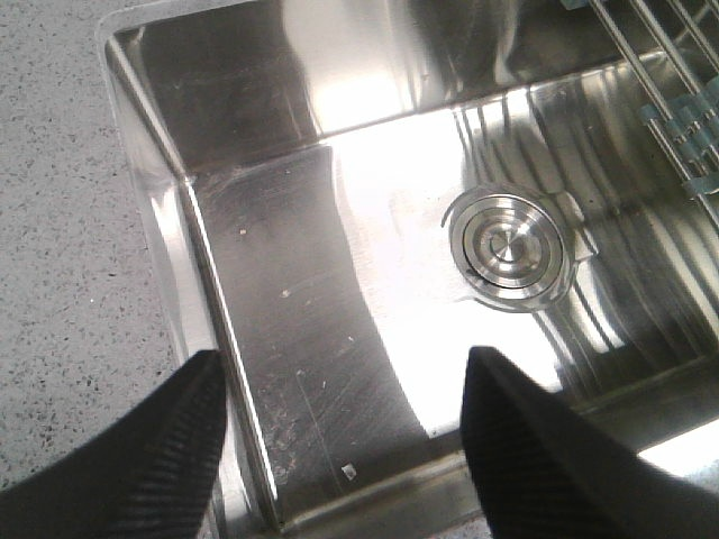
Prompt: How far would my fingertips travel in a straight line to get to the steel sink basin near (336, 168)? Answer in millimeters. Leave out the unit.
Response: 429

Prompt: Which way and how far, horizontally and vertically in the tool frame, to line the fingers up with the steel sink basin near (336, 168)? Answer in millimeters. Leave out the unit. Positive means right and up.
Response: -1, -58

